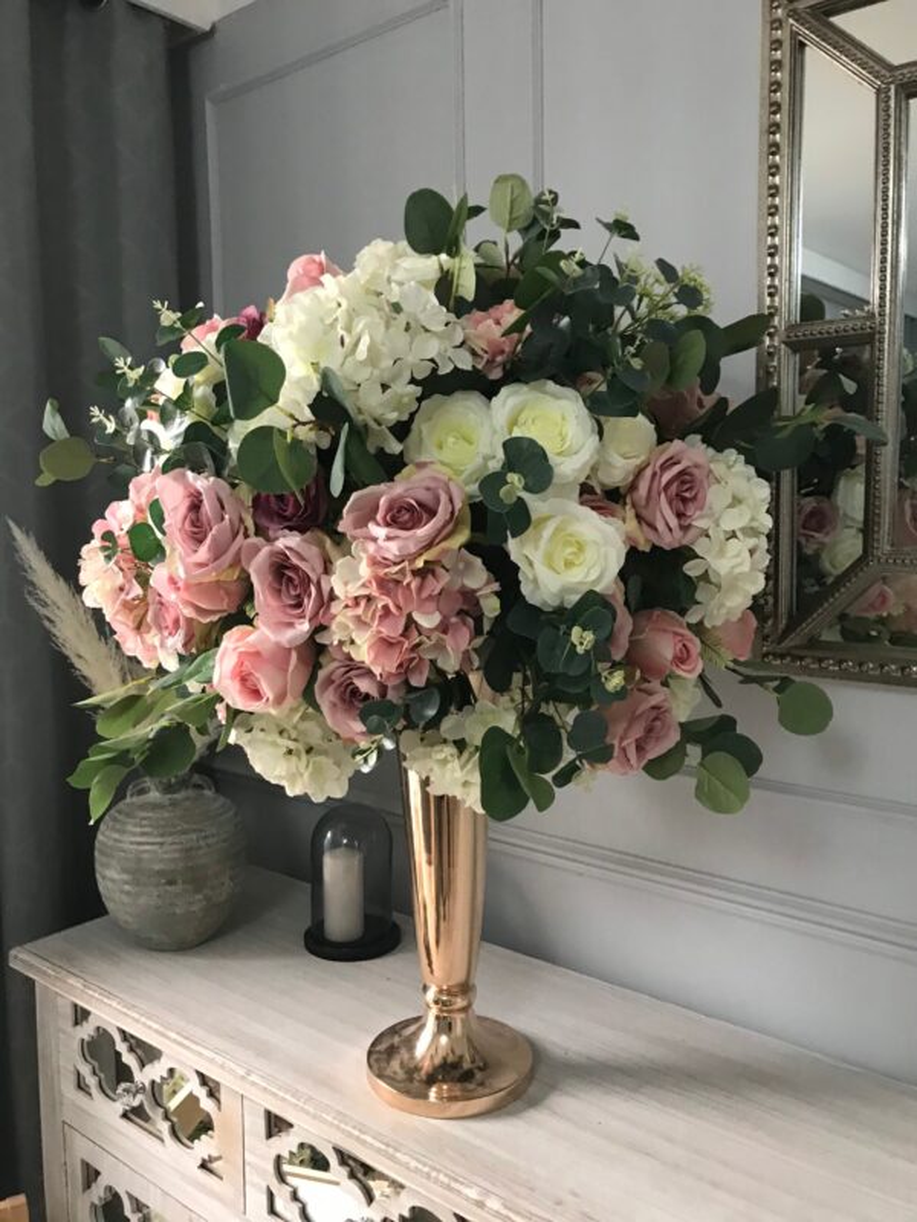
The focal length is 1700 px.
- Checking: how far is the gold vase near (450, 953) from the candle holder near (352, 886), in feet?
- approximately 1.0 feet
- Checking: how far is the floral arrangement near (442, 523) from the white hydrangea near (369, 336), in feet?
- approximately 0.5 feet
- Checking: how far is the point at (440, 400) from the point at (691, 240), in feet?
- approximately 1.4 feet
